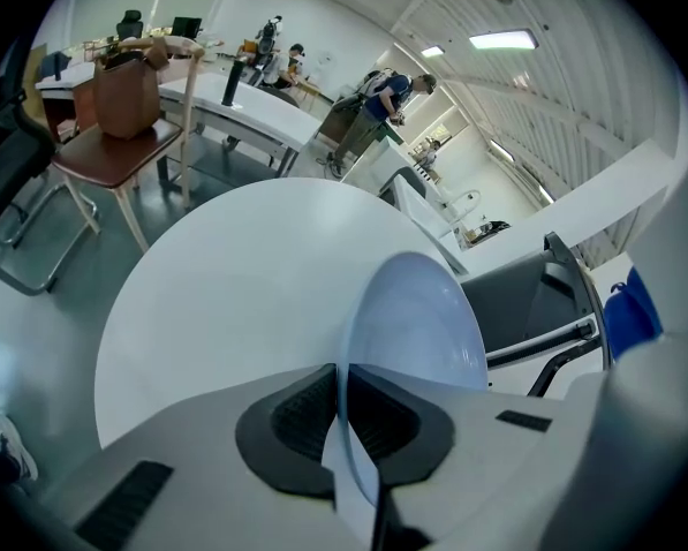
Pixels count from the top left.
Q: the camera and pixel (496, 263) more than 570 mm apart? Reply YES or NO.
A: YES.
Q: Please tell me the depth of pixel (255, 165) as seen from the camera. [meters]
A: It's 0.805 m away.
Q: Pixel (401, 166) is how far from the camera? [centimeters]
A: It's roughly 265.1 cm from the lens.
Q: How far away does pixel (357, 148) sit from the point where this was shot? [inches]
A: It's roughly 89.0 in from the lens.
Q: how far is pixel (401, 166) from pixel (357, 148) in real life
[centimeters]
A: It's about 87.2 cm.
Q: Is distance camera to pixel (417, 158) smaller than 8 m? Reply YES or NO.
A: YES.
